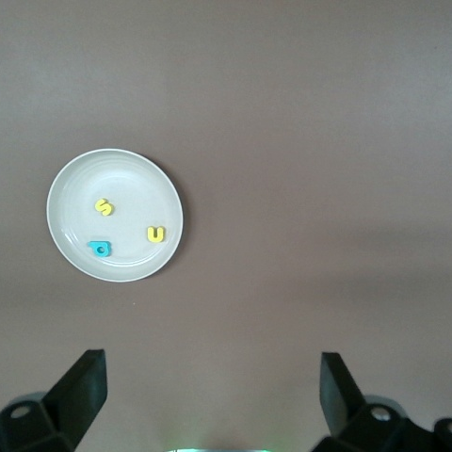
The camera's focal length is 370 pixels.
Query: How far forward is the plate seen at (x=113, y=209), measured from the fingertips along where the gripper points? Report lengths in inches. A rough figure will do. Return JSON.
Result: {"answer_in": 15}
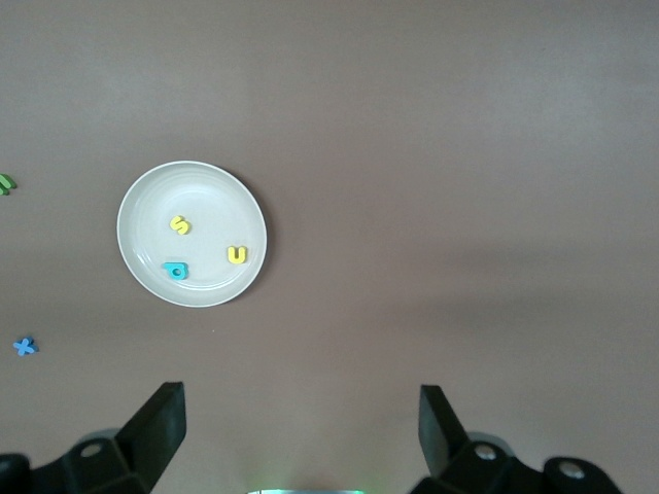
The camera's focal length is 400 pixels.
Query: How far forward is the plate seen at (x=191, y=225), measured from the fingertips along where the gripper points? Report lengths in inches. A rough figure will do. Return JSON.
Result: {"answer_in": 15}
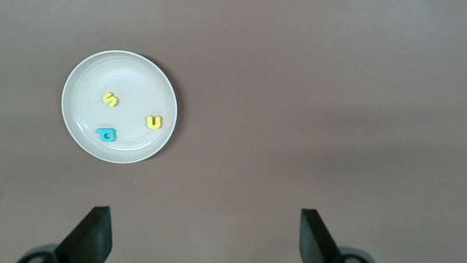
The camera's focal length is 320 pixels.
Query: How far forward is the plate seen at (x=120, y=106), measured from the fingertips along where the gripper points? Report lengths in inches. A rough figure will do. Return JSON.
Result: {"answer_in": 16}
